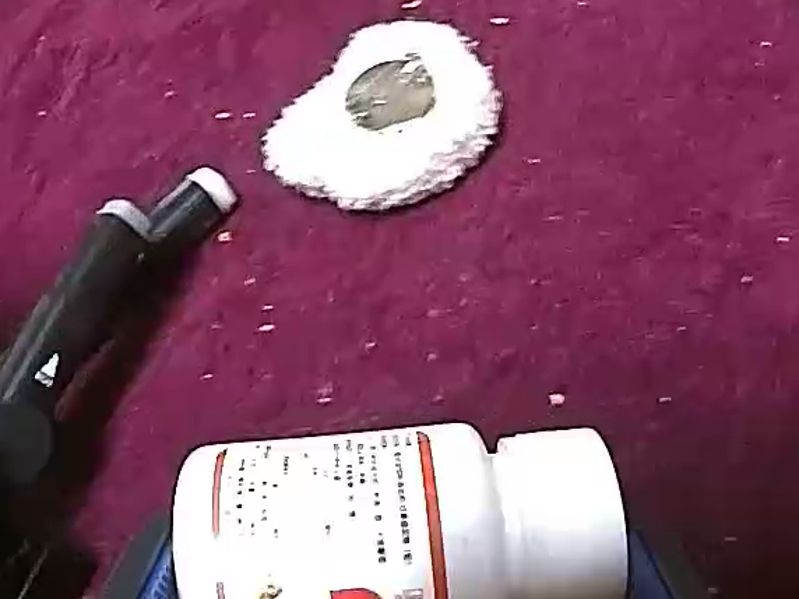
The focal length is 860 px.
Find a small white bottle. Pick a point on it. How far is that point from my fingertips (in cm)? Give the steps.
Where the fingertips would meet: pixel (405, 548), depth ≈ 12.9 cm
Small white bottle: pixel (338, 555), depth ≈ 10.6 cm
Ahead = object depth - fingertip depth = 10.6 - 12.9 = -2.3 cm
Right of the fingertips ≈ -0.9 cm
Down from the fingertips ≈ -0.6 cm
Straight-line distance = √(ahead² + right² + down²) = √((-2.3)² + (-0.9)² + (-0.6)²) = 2.5 cm
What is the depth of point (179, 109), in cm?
28.8
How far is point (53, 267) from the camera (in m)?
0.258
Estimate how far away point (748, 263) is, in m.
0.169
